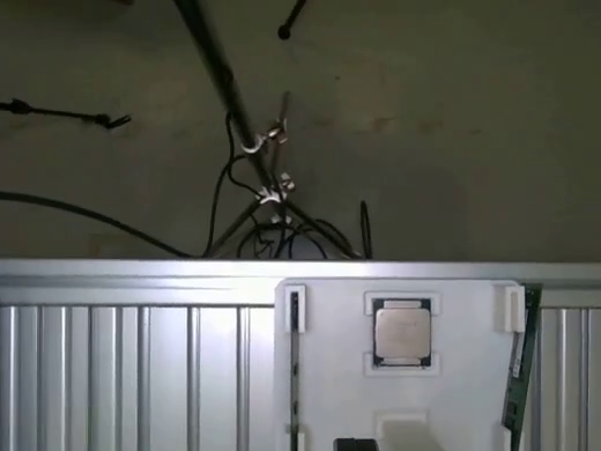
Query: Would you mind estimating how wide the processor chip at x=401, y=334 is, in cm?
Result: 4.3 cm
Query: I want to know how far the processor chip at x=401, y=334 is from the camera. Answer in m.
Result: 0.346 m
